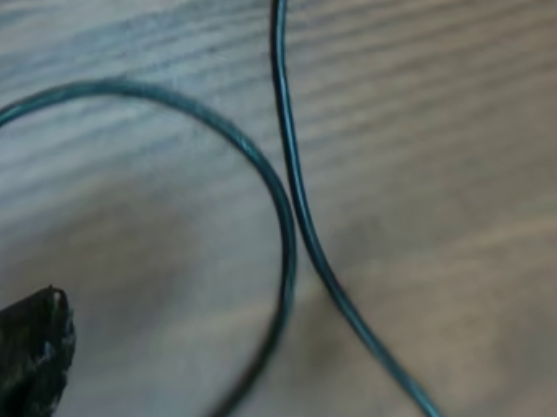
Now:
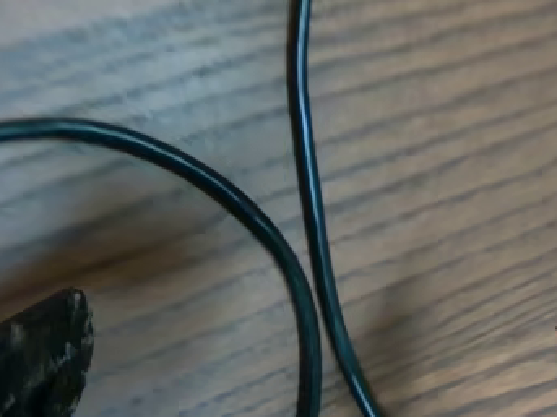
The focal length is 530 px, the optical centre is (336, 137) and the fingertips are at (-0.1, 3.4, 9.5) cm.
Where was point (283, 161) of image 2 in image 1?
[269, 111]
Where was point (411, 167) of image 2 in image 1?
[363, 118]
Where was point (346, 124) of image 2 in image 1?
[314, 85]
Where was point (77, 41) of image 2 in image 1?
[126, 29]
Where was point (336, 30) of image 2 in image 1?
[306, 19]
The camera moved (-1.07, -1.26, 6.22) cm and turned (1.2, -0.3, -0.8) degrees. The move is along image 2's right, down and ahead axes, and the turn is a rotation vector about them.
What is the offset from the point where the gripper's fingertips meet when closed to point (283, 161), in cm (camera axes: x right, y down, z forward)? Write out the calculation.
Same point in image 1: (269, 111)
Lens distortion: small
With the camera's turn undone = (269, 111) rotated by (-1.2, 0.3, 0.8) degrees = (272, 121)
Disparity in y = 121 - 161 = -40 px
Pixels from centre = 121 - 137 = -16 px
Depth = (focal length × move down - pixels from centre × move ahead) / disparity = (530 × (-1.26) - (-16) × 6.22) / (-40) = (-667.8 - (-99.52)) / (-40) = -568.28 / (-40) = 14.2 cm
Right of the camera = (x - centre x) × depth / focal length = (283 - 336) × 14.2 / 530 = -1.4 cm
Down from the camera = (y - centre y) × depth / focal length = (161 - 137) × 14.2 / 530 = 0.6 cm
From the fingertips = (right, down, depth) - fingertips = (-1.4, 0.6, 14.2) - (-0.1, 3.4, 9.5) = (-1.3, -2.8, 4.7) cm
Would closing now pinch that exact spot? no
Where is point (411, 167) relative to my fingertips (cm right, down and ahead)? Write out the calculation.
Same point in image 1: (363, 118)
Lens distortion: small
With the camera's turn undone = (363, 118) rotated by (-1.2, 0.3, 0.8) degrees = (366, 130)
Disparity in x = 366 - 411 = -45 px
Pixels from centre = 366 - 336 = 30 px
Depth = (focal length × move right - pixels from centre × move ahead) / disparity = (530 × (-1.07) - 30 × 6.22) / (-45) = (-567.1 - 186.6) / (-45) = -753.7 / (-45) = 16.7 cm
Right of the camera = (x - centre x) × depth / focal length = (411 - 336) × 16.7 / 530 = 2.4 cm
Down from the camera = (y - centre y) × depth / focal length = (167 - 137) × 16.7 / 530 = 0.9 cm
From the fingertips = (right, down, depth) - fingertips = (2.4, 0.9, 16.7) - (-0.1, 3.4, 9.5) = (2.5, -2.5, 7.2) cm
Would closing now pinch that exact spot? no
